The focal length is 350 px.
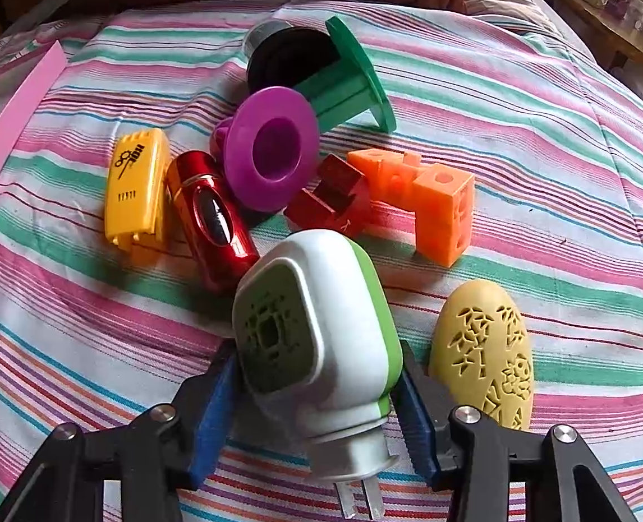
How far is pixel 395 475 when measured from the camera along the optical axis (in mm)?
109

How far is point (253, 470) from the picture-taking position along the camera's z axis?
0.11 metres

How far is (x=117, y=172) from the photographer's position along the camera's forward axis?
13.2 centimetres

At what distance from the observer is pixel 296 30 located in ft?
0.52

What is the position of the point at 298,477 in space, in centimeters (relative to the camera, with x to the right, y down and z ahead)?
(-0.8, 7.8, 10.7)

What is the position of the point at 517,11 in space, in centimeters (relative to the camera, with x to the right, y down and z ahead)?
(26.6, -33.3, 31.6)

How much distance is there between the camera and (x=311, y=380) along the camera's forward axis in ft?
0.28

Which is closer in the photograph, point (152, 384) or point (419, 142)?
point (152, 384)

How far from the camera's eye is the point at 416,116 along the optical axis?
0.664 ft

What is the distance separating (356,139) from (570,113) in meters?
0.22

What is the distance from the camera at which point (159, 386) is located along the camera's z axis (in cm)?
11.8

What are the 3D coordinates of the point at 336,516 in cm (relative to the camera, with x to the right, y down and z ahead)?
(0.6, 9.2, 10.0)

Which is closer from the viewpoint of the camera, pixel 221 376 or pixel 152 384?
pixel 221 376

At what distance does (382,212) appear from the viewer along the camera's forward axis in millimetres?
164

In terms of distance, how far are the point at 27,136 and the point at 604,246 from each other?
0.41 metres

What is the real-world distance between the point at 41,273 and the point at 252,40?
0.18 m

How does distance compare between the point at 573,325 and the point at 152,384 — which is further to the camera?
the point at 573,325

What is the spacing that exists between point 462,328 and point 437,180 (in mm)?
58

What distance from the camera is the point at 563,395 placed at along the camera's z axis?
12.3cm

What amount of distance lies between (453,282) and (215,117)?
6.39 inches

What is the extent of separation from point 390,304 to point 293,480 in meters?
0.08

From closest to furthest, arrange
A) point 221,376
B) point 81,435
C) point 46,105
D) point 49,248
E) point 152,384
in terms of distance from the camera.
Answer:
point 81,435 → point 221,376 → point 152,384 → point 49,248 → point 46,105

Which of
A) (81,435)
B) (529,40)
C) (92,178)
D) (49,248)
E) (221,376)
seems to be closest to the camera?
(81,435)
